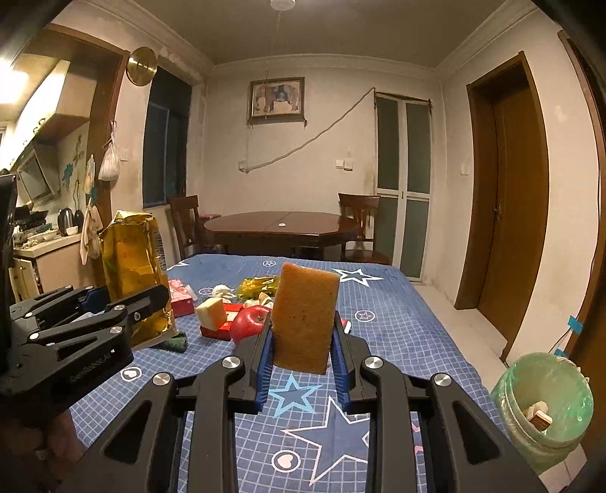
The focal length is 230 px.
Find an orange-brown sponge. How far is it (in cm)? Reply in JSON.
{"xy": [306, 297], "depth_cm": 10.6}
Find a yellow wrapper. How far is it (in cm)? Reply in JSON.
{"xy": [131, 242], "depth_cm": 14.1}
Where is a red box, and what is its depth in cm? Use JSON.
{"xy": [181, 303], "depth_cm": 42.5}
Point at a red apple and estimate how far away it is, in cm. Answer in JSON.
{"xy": [249, 321], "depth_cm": 31.9}
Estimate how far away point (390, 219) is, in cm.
240.0
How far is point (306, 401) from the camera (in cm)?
24.4
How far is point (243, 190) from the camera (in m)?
2.408
